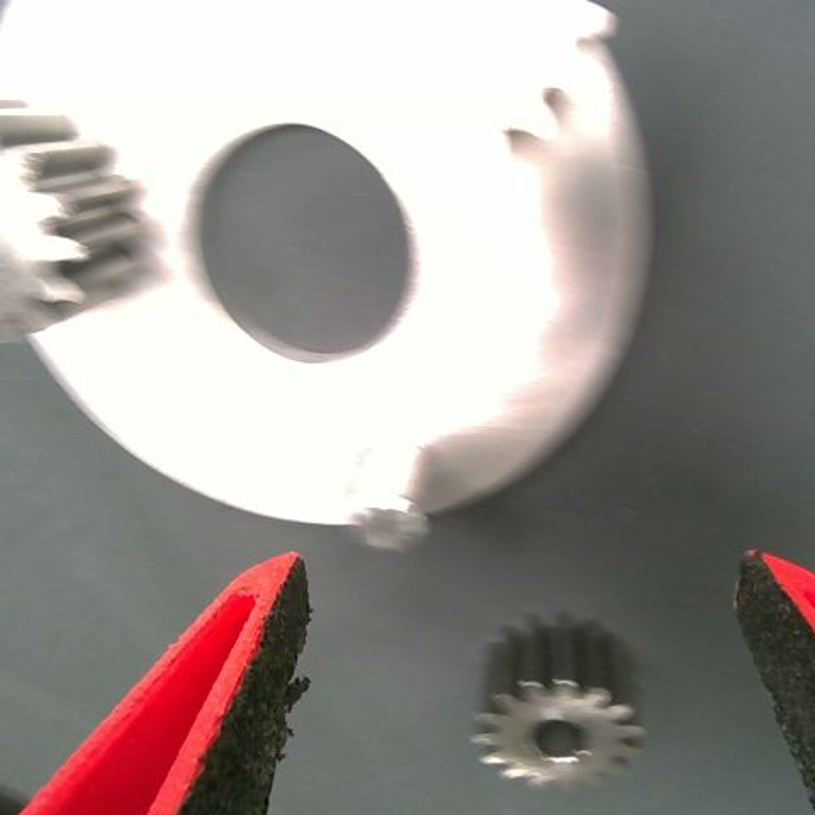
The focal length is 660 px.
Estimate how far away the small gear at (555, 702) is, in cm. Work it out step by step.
Physical span ~ 3.4 cm
Opposite edges: (489, 702), (627, 702)
Apparent span = 627 - 489 = 138 px
Depth = focal length * physical span / apparent span = 660 * 3.4 / 138 = 16.3 cm
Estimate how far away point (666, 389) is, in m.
0.149
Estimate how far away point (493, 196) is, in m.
0.125
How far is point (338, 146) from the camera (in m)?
0.129
